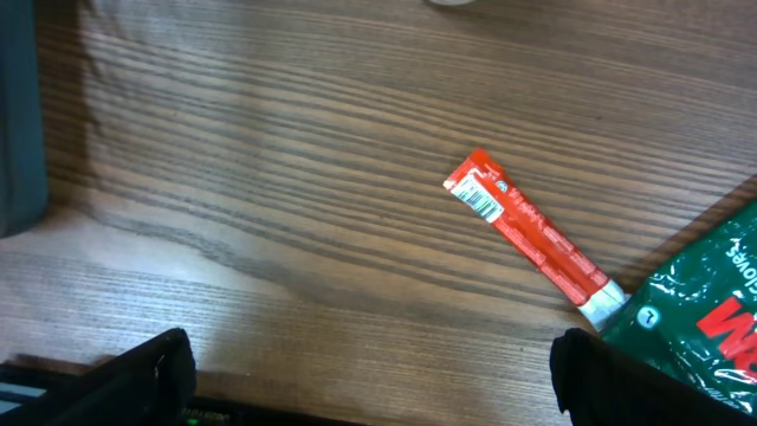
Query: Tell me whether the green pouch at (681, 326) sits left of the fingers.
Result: No
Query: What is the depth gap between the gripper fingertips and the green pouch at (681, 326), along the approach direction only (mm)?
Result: Approximately 121 mm
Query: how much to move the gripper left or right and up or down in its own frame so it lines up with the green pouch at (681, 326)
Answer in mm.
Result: Right: 198 mm / down: 103 mm
